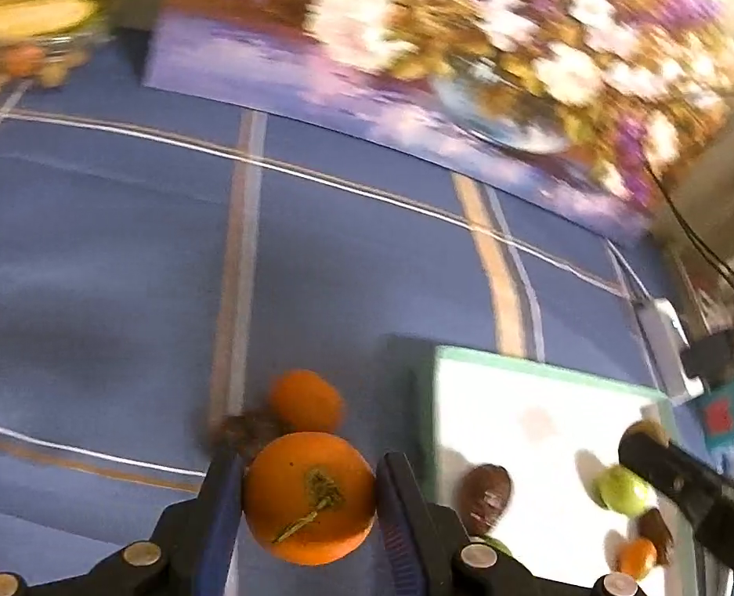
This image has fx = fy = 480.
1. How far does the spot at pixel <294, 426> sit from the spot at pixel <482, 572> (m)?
Approx. 0.168m
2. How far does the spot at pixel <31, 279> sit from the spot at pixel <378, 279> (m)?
Approx. 0.220m
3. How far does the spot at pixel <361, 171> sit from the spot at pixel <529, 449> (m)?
Approx. 0.250m
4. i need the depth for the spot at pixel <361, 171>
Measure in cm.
Approx. 38.5cm
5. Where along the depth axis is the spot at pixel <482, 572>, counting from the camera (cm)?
Approx. 6.8cm
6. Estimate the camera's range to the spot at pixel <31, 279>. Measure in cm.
Approx. 21.6cm
